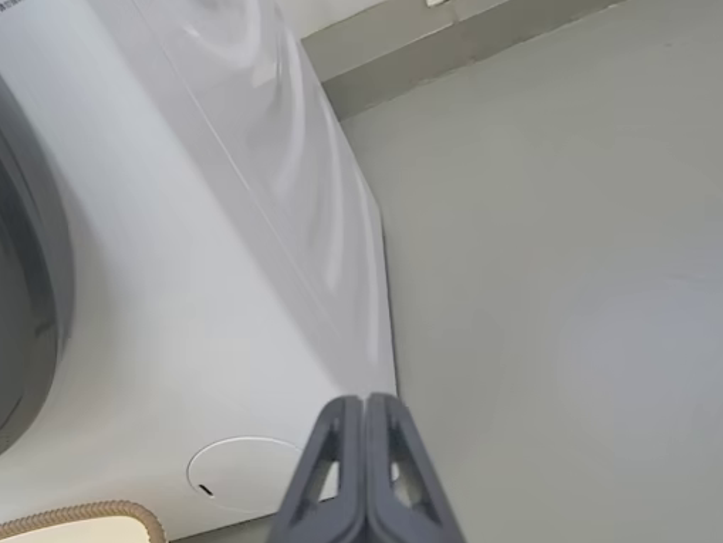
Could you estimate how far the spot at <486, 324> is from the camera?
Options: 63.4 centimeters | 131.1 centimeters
63.4 centimeters
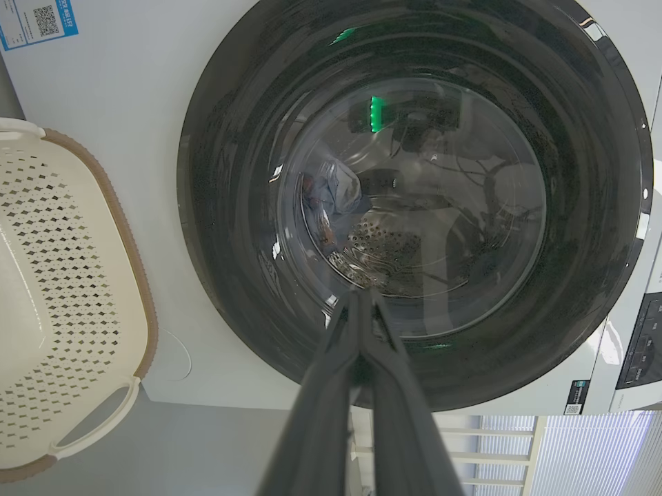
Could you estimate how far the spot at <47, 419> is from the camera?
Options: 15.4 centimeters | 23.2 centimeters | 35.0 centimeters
35.0 centimeters
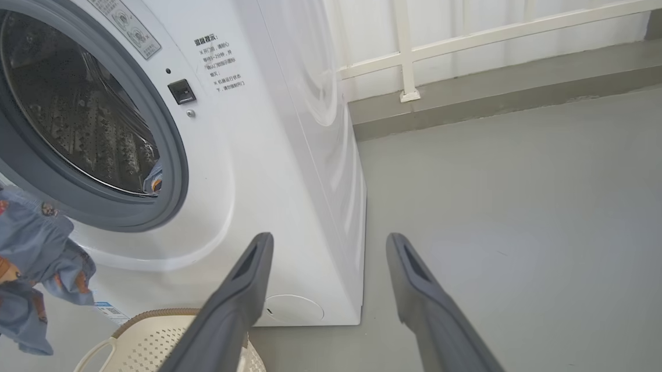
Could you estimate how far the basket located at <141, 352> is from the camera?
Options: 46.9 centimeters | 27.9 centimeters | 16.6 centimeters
46.9 centimeters
